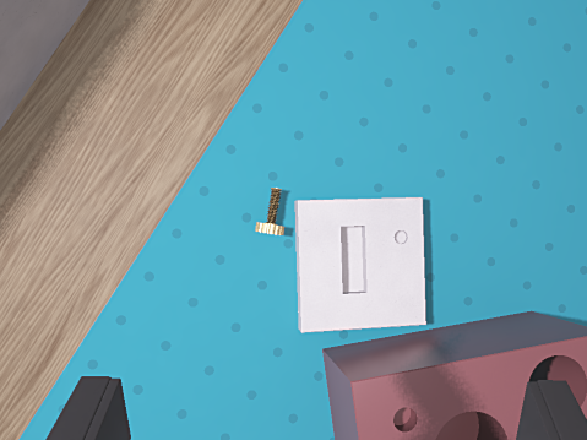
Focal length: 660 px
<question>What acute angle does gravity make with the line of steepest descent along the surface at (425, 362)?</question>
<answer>approximately 1°</answer>
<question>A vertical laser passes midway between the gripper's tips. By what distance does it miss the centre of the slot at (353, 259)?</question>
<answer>approximately 2.1 in</answer>
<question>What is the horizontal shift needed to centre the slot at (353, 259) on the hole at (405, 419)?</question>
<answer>approximately 2.6 in</answer>
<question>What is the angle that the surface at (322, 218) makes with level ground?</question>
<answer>approximately 0°</answer>
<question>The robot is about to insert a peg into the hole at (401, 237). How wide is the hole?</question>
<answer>approximately 0.3 in</answer>
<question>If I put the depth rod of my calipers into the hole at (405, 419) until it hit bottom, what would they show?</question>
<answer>approximately 0.4 in</answer>
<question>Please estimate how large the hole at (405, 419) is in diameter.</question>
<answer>approximately 0.4 in</answer>
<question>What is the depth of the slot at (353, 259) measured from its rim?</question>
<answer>approximately 0.3 in</answer>
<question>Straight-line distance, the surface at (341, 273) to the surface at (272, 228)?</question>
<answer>approximately 1.7 in</answer>
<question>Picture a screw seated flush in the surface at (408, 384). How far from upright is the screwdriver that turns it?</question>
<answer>approximately 0°</answer>
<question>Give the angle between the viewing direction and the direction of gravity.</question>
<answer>approximately 7°</answer>
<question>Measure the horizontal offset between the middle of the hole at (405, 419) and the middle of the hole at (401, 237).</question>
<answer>approximately 3.0 in</answer>
